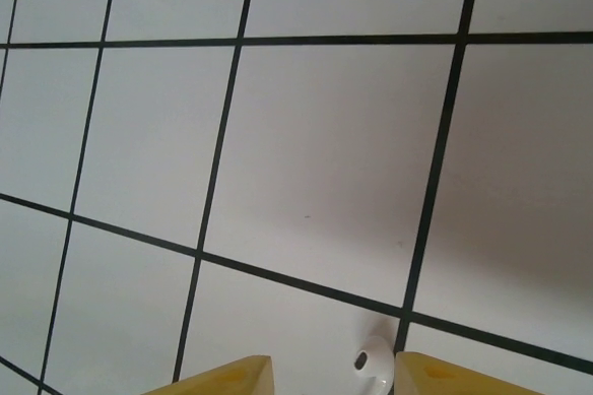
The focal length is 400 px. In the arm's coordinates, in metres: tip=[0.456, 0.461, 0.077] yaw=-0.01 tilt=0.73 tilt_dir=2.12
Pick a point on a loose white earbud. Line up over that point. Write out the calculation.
Loose white earbud: at (378, 376)
Going straight down, the gripper lands at: (401, 339)
Gap right in the image ≈ -0.009 m
Gap up in the image ≈ -0.013 m
Image right, in the arm's axes = (cos(yaw), sin(yaw)) = (cos(-0.01), sin(-0.01)) = (1.000, -0.010)
Image up, in the arm's axes = (-sin(yaw), cos(yaw)) = (0.010, 1.000)
Move = gap right × image right + gap up × image up = -0.009 × (1.000, -0.010) + (-0.013) × (0.010, 1.000) = (-0.009, -0.013) m
Target = tip + move = (0.456, 0.461) + (-0.009, -0.013) = (0.447, 0.448) m
Length of the move = √((-0.009)² + (-0.013)²) = 0.016 m
Already lined up (within 0.02 m)? 0.016 < 0.02, so yes
